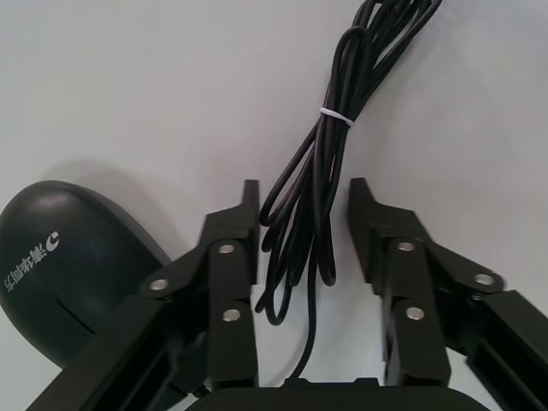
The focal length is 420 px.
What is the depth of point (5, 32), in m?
0.20
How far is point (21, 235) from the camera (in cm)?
18.3
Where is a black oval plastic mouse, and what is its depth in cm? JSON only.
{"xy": [59, 258], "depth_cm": 17.9}
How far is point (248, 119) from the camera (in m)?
0.18
